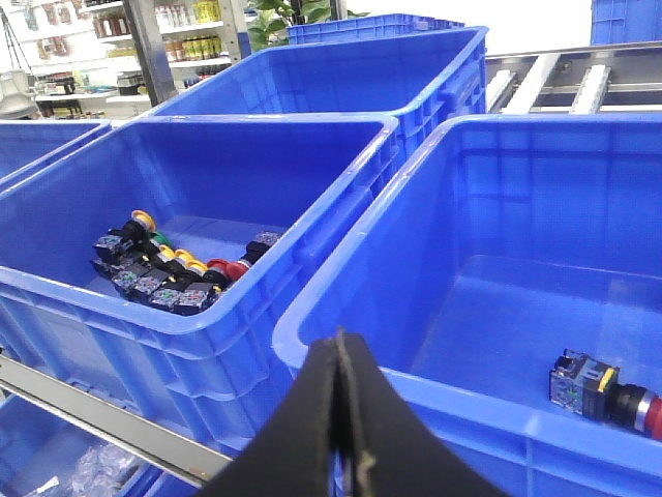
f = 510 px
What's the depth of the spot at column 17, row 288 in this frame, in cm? ~42.5 centimetres
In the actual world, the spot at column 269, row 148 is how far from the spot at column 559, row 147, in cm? ~32.5 centimetres
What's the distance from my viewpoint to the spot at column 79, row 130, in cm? ~78.8 centimetres
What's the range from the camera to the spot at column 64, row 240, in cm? ~66.4 centimetres
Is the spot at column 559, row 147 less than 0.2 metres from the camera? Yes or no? no
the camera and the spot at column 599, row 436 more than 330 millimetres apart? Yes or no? no
